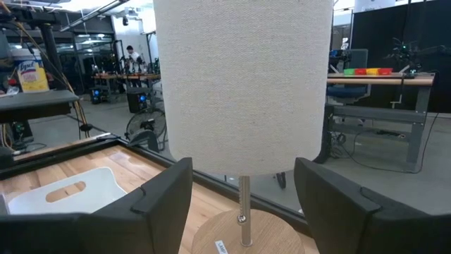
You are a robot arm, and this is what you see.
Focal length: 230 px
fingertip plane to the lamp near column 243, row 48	0.086 meters
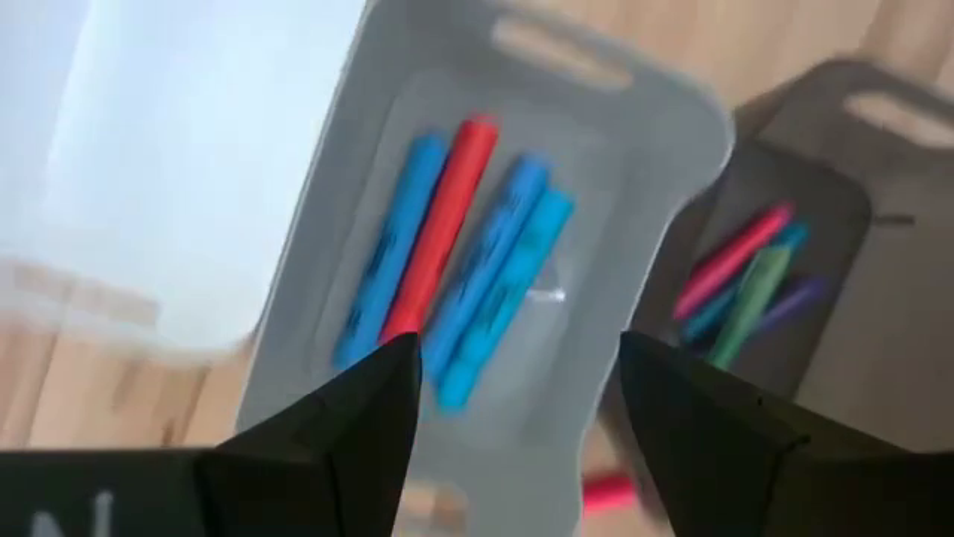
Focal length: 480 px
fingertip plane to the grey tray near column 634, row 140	0.153 meters
